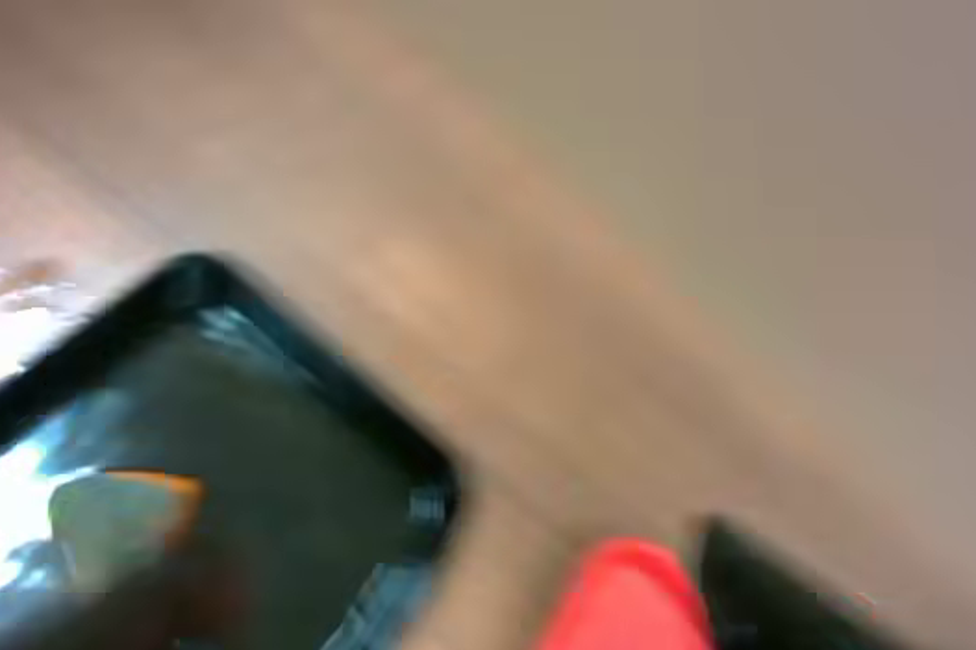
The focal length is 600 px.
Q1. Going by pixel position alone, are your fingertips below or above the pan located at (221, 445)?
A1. below

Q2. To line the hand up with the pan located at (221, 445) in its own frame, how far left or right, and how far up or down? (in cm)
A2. 11.3 to the left; 9.9 down

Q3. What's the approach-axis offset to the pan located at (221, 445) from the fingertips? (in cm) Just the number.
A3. 16.0

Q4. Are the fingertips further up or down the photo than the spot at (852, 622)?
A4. up

